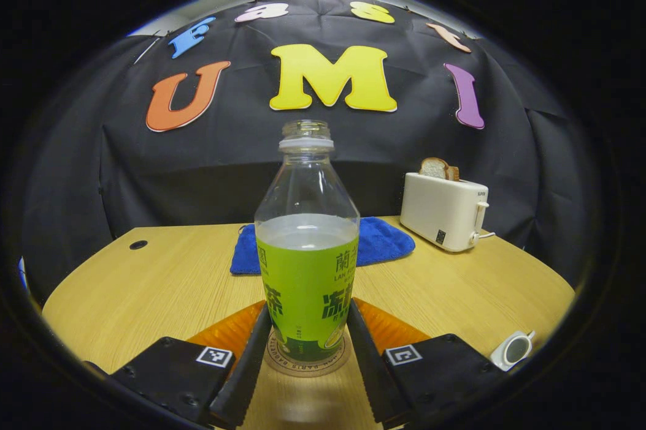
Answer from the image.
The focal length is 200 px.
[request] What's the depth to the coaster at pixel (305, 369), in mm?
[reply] Roughly 123 mm
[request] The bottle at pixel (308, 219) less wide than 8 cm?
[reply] Yes
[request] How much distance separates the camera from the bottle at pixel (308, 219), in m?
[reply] Roughly 0.087 m
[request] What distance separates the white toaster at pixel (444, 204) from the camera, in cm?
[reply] Roughly 30.8 cm
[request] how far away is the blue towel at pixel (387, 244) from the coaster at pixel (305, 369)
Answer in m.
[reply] Roughly 0.279 m
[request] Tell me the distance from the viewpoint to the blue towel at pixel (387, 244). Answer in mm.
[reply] Roughly 336 mm
